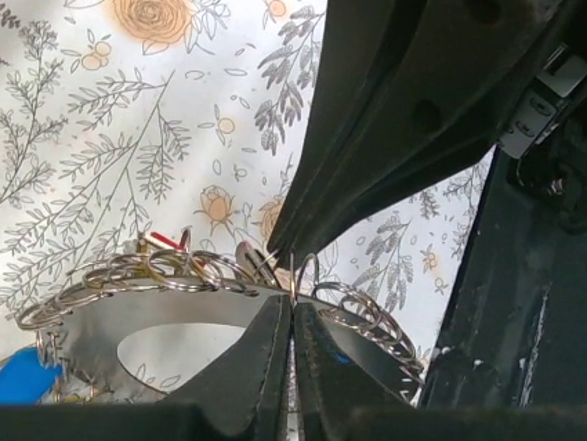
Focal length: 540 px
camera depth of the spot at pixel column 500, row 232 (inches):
14.2
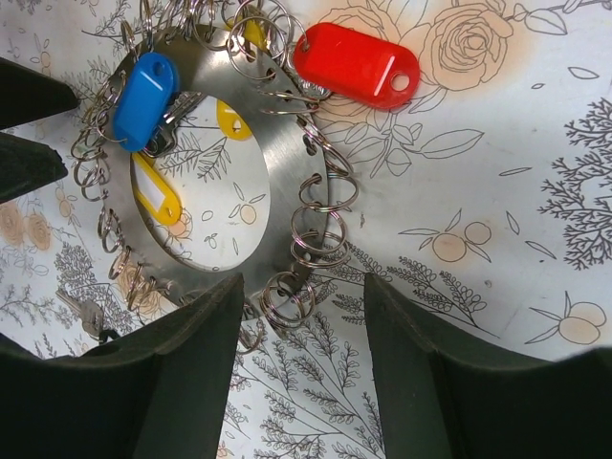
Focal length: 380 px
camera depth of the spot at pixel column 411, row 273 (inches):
5.6
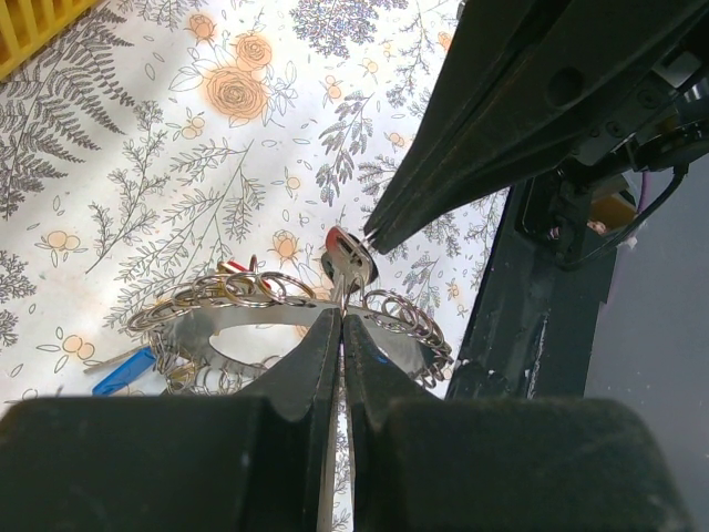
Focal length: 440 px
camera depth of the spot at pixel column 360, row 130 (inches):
13.5
